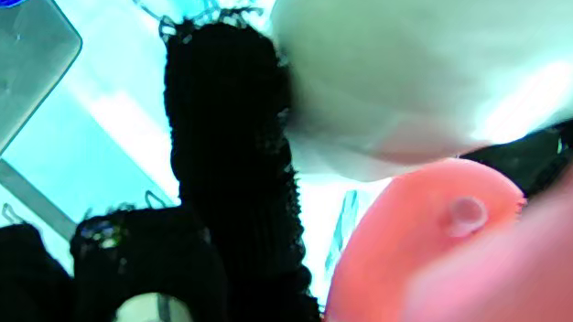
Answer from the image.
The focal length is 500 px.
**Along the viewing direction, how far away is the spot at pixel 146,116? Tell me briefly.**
60.2 centimeters.

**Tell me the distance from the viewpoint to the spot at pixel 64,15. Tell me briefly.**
It's about 50.8 centimeters away.

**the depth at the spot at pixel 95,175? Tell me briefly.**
About 54.1 centimeters.

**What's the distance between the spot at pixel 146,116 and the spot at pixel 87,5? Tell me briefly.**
Best guess: 15.0 centimeters.

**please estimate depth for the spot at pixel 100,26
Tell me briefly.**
It's roughly 54.6 centimeters from the lens.

